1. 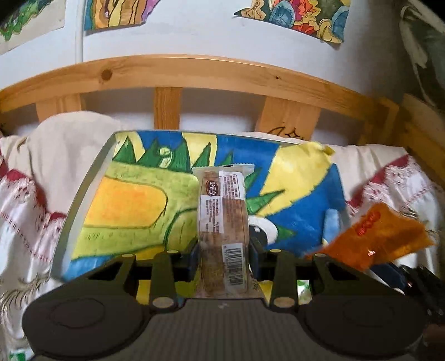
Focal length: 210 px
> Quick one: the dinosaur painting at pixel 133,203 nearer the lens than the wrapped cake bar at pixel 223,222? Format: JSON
{"estimate": false}
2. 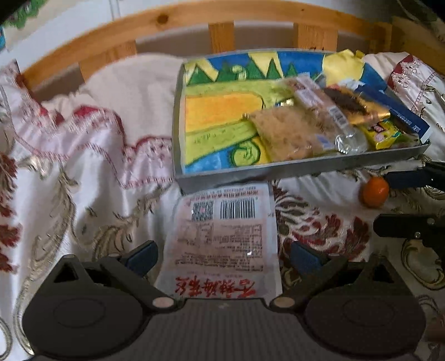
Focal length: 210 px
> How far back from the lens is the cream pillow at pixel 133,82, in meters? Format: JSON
{"estimate_m": 0.282}
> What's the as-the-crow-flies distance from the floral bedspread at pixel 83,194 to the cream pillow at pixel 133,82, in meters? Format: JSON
{"estimate_m": 0.223}
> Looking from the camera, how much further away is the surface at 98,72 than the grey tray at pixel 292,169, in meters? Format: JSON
{"estimate_m": 0.070}
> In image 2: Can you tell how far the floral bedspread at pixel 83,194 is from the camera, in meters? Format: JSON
{"estimate_m": 0.156}
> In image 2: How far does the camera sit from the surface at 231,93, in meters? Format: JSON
{"estimate_m": 0.292}
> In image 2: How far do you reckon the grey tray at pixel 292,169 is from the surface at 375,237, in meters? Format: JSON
{"estimate_m": 0.109}
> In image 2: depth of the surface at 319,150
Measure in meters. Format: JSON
{"estimate_m": 0.189}
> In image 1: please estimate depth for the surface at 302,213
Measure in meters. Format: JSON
{"estimate_m": 0.266}
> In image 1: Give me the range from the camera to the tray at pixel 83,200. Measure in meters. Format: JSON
{"estimate_m": 0.237}
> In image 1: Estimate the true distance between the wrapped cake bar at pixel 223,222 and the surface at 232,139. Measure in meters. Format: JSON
{"estimate_m": 0.191}
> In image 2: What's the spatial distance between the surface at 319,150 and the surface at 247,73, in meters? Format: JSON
{"estimate_m": 0.210}
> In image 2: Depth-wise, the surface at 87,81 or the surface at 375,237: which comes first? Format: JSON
{"estimate": "surface at 375,237"}
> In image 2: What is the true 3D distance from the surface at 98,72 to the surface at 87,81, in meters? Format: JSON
{"estimate_m": 0.026}
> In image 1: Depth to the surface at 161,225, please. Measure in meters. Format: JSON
{"estimate_m": 0.245}
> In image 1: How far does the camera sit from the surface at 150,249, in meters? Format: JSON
{"estimate_m": 0.227}
